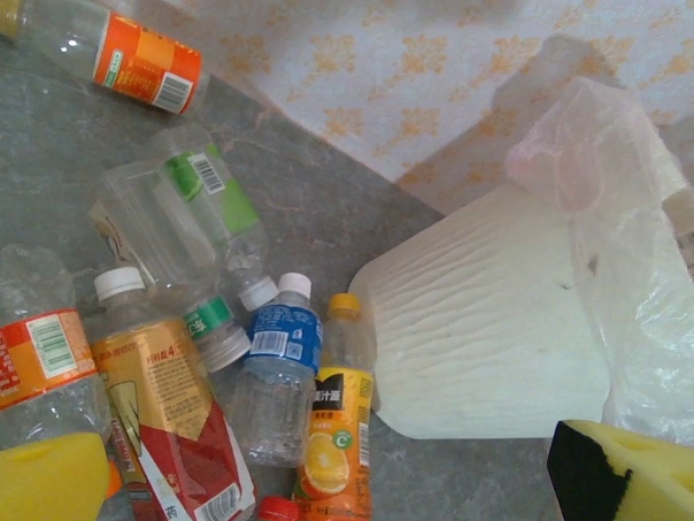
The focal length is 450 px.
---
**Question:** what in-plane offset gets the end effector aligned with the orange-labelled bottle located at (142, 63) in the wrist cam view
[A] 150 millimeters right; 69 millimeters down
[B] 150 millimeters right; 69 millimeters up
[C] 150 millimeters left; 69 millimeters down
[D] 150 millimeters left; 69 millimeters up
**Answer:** D

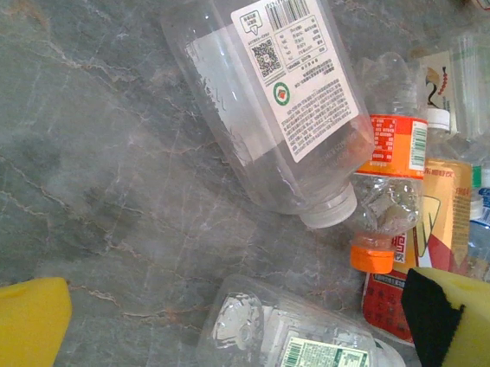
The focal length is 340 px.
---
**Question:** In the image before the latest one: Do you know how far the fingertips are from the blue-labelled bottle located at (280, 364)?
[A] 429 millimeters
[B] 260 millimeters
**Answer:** B

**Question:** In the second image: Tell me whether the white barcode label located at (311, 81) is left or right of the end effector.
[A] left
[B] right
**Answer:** B

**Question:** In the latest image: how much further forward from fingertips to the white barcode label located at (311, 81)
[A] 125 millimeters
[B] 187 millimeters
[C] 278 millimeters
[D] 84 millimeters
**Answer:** A

